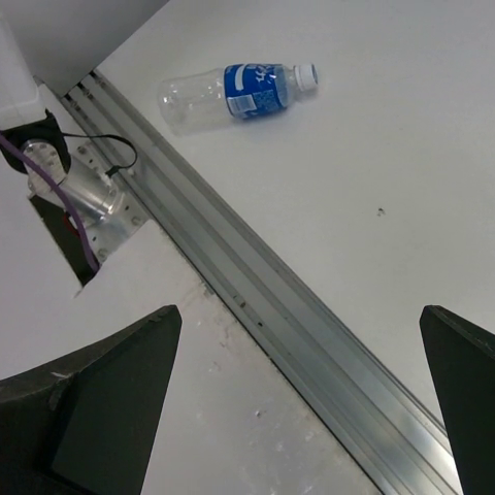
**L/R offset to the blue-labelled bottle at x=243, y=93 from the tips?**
6.8 cm to the left.

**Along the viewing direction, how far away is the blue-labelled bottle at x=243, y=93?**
Roughly 48.9 cm.

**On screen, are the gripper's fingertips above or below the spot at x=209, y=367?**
Above.

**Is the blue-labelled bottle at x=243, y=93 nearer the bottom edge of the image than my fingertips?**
No.

